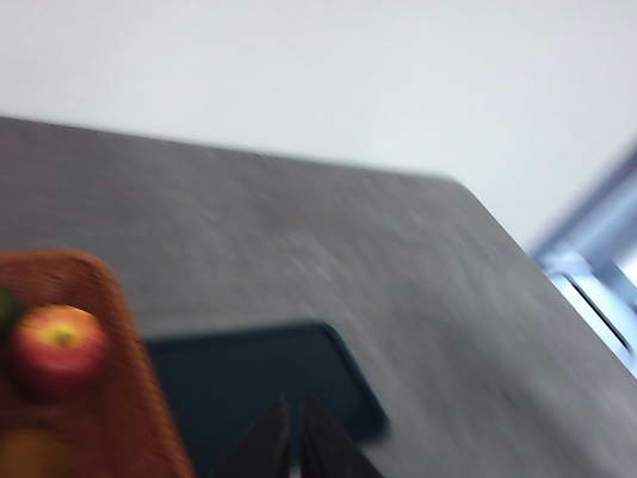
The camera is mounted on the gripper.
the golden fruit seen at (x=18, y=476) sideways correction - 7.1 inches to the left.
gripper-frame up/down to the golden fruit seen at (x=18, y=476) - 6.7 inches down.
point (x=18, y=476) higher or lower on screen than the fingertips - Lower.
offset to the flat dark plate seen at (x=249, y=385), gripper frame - 1.9 inches to the left; 8.8 inches down; 15.1 inches forward.
